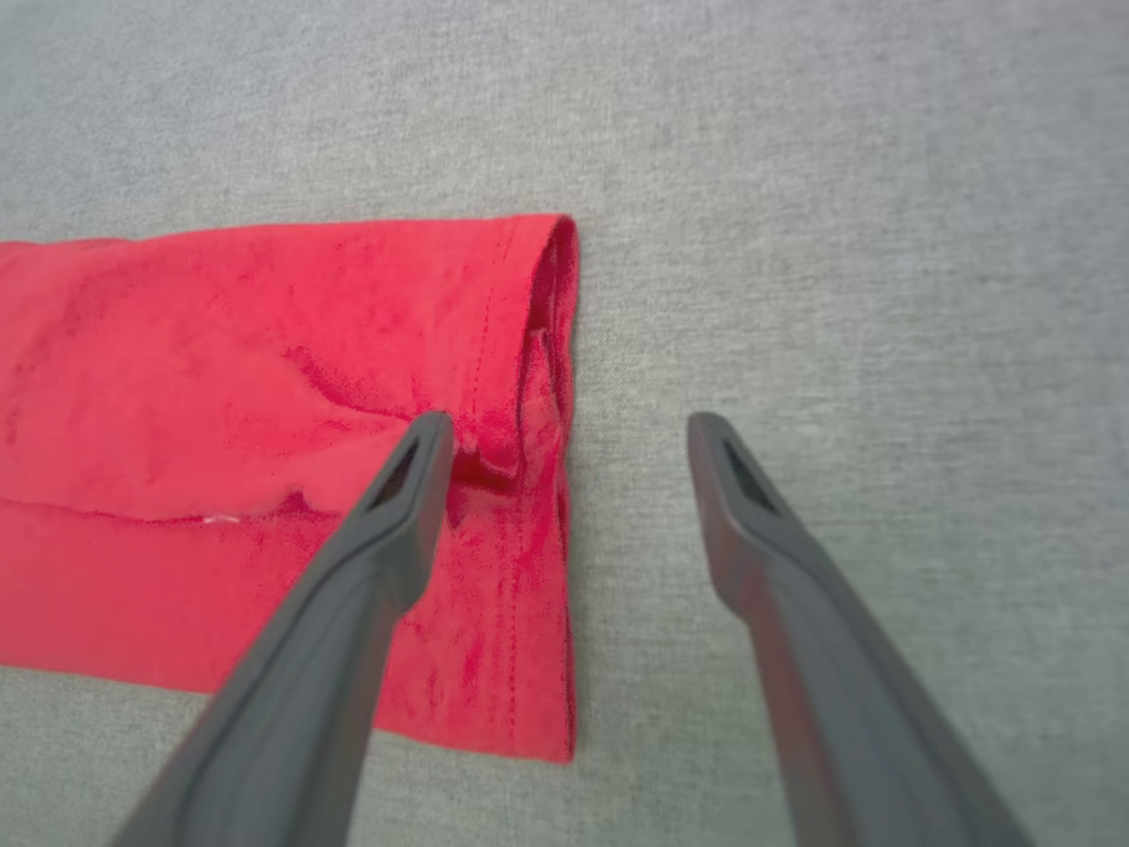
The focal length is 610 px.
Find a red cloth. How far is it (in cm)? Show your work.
Location: (106, 414)
Opposite edges: (171, 237), (171, 687)
Apparent span = 687 - 237 = 450 px
Actual span ~ 13.8 cm
Distance from the camera = focal length * actual span / apparent span = 610 * 13.8 / 450 = 18.7 cm
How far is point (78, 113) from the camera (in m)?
0.27
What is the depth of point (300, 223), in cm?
20.1
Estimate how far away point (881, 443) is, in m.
0.14
